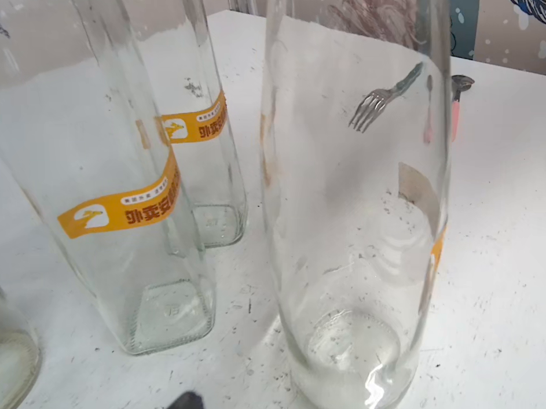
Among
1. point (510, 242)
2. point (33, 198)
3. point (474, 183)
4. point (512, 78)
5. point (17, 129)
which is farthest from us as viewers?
point (512, 78)

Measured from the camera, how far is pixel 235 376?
252 millimetres

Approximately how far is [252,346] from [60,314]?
0.135m

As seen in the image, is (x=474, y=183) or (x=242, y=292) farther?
(x=474, y=183)

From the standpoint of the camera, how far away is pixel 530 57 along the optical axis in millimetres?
544

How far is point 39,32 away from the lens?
16.1cm

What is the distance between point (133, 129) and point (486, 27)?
60.2 centimetres

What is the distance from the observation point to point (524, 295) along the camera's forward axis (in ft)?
0.816

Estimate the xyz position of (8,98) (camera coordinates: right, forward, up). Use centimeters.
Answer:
(-9.1, 17.1, 3.7)

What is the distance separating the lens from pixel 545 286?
25.0 centimetres

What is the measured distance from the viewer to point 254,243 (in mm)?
331

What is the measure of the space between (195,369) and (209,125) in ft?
0.464

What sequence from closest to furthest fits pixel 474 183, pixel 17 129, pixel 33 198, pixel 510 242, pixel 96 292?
pixel 17 129, pixel 33 198, pixel 96 292, pixel 510 242, pixel 474 183

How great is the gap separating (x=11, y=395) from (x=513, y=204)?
0.372 metres

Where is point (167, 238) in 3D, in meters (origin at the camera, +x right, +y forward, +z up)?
(-0.050, 0.224, -0.016)

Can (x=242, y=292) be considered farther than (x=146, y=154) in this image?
Yes

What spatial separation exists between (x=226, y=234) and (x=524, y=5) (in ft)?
1.787

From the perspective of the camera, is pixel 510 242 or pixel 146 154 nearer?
pixel 146 154

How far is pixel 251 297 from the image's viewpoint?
0.293 meters

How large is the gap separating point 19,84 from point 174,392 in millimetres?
169

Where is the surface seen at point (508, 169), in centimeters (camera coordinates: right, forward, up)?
(23.7, 35.0, 3.3)

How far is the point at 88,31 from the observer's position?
0.544ft

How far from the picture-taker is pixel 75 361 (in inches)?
11.12
